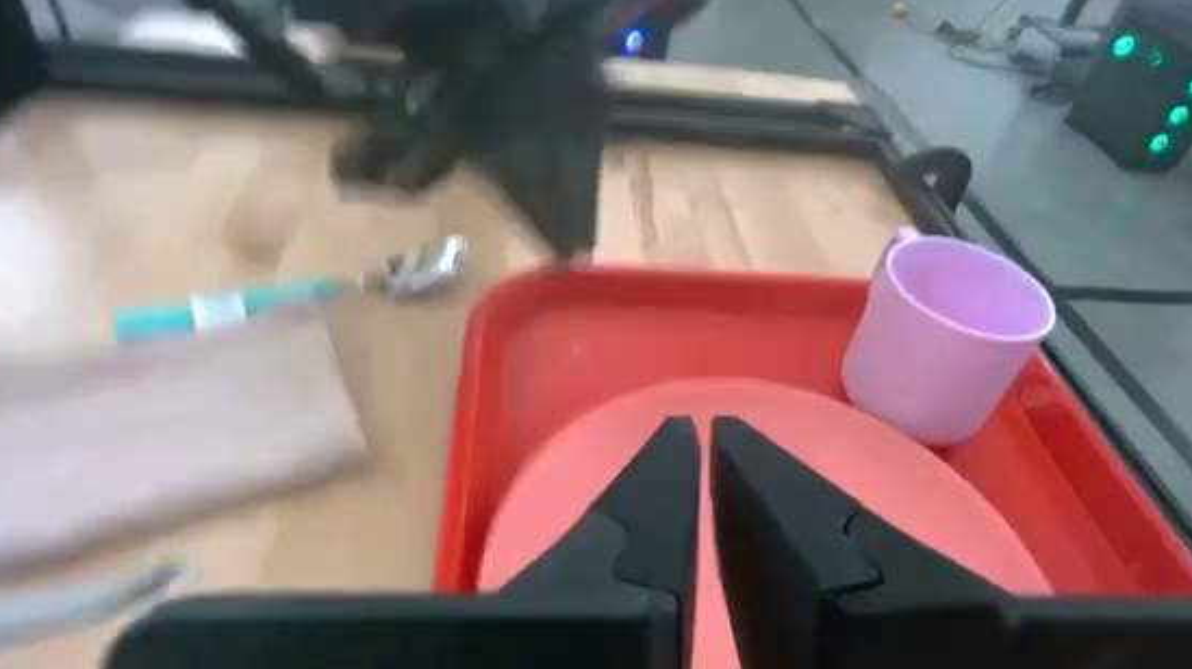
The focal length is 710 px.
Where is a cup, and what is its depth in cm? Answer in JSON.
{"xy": [954, 326], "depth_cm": 35.3}
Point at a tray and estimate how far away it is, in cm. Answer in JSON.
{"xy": [602, 331], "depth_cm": 43.4}
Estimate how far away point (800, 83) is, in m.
0.776
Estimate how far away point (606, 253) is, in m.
0.498
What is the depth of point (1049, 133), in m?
3.202
